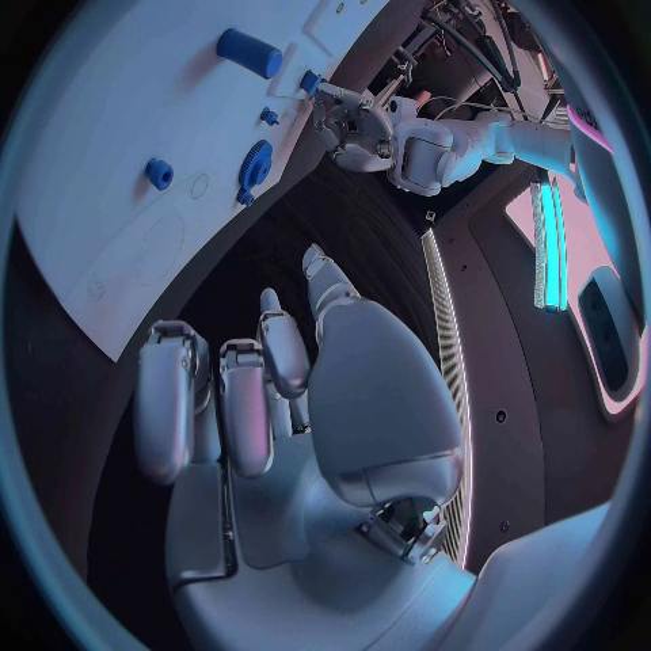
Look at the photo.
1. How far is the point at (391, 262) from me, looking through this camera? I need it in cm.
153.4cm
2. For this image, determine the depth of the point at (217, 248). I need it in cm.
28.6cm
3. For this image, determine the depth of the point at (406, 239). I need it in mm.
2101mm
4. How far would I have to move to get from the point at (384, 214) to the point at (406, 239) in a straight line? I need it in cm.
41.8cm
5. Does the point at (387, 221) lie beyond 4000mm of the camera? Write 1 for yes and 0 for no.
0
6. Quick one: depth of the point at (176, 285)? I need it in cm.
20.6cm
